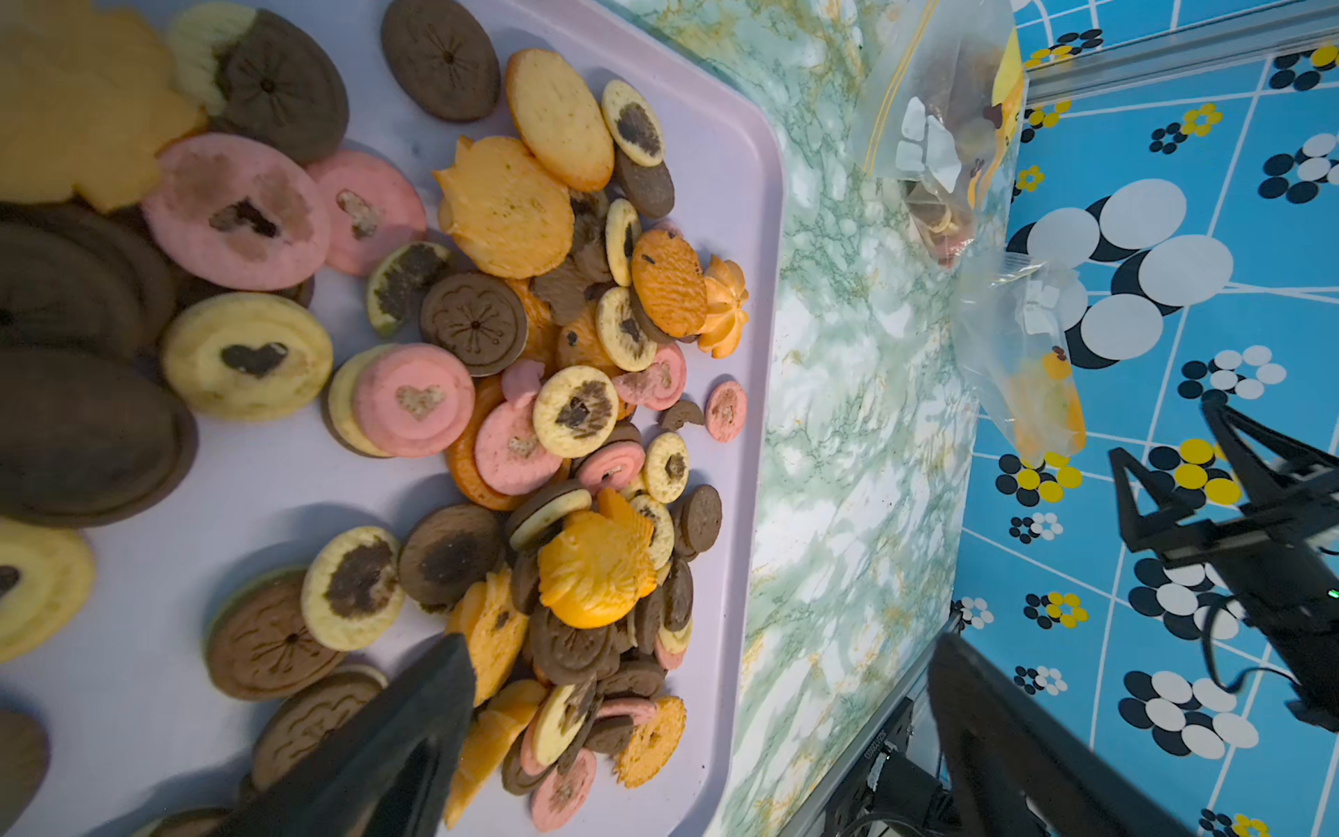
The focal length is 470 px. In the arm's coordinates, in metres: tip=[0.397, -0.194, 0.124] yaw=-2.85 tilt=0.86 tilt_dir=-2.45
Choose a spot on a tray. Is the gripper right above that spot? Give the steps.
Tray: at (150, 739)
Where the gripper would land: (484, 518)
Gap right in the image ≈ -0.079 m
Gap up in the image ≈ -0.034 m
Image right, in the arm's axes = (cos(yaw), sin(yaw)) = (cos(-2.85), sin(-2.85)) = (-0.958, -0.287)
Image up, in the arm's axes = (-sin(yaw), cos(yaw)) = (0.287, -0.958)
Move = gap right × image right + gap up × image up = -0.079 × (-0.958, -0.287) + (-0.034) × (0.287, -0.958) = (0.066, 0.055) m
Target = tip + move = (0.397, -0.194) + (0.066, 0.055) = (0.463, -0.139) m
Length of the move = √(0.066² + 0.055²) = 0.086 m
Lined up (within 0.02 m)? 0.086 ≥ 0.02, so no
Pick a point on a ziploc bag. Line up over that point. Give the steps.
Ziploc bag: at (941, 94)
Where the gripper would land: (484, 518)
Gap right in the image ≈ 0.340 m
Gap up in the image ≈ 0.210 m
Image right, in the arm's axes = (cos(yaw), sin(yaw)) = (cos(-2.85), sin(-2.85)) = (-0.958, -0.287)
Image up, in the arm's axes = (-sin(yaw), cos(yaw)) = (0.287, -0.958)
Move = gap right × image right + gap up × image up = 0.340 × (-0.958, -0.287) + 0.210 × (0.287, -0.958) = (-0.265, -0.299) m
Target = tip + move = (0.397, -0.194) + (-0.265, -0.299) = (0.132, -0.493) m
Length of the move = √((-0.265)² + (-0.299)²) = 0.400 m
Lined up to begin with (within 0.02 m)? 0.400 ≥ 0.02, so no
